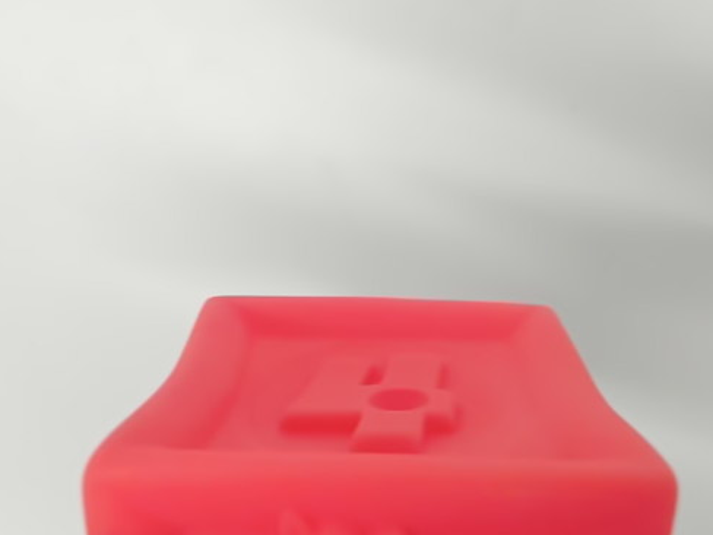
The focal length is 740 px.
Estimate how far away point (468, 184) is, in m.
0.25
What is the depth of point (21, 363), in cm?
26.8
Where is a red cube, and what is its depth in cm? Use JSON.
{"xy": [354, 474], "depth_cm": 6.9}
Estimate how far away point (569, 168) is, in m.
0.25
